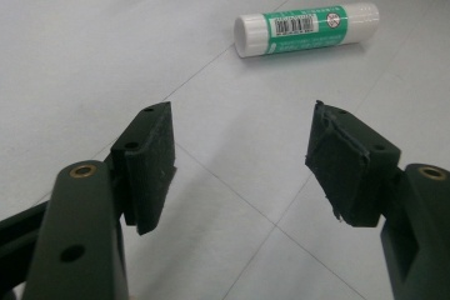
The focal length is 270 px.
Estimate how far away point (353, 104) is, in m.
0.17
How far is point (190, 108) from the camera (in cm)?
15.9
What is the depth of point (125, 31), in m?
0.18
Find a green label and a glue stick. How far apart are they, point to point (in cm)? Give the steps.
Green label: at (304, 28), depth ≈ 16.9 cm
Glue stick: at (274, 33), depth ≈ 16.5 cm
Offset in the image plane ≈ 2.0 cm
Depth offset = 16.9 - 16.5 = 0.4 cm
Distance = sqrt(offset in the image plane^2 + depth offset^2) = sqrt(2.0^2 + 0.4^2) = 2.0 cm
